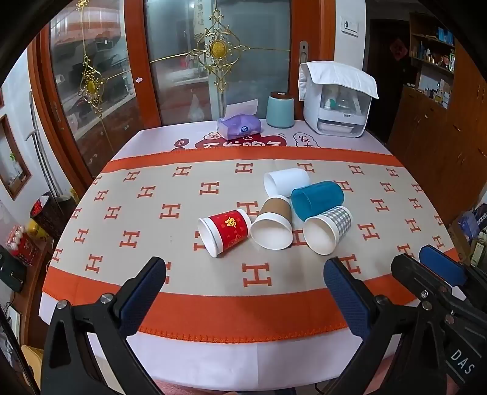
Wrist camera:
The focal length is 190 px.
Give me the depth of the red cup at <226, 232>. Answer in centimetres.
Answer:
29.3 cm.
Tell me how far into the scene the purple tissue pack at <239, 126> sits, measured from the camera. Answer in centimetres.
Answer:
59.9 cm.
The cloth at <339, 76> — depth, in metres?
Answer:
0.466 m.
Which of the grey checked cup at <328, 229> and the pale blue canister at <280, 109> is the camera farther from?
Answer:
The pale blue canister.
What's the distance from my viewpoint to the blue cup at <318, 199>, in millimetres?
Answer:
337 mm.
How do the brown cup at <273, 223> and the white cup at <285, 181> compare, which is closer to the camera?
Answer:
The brown cup.
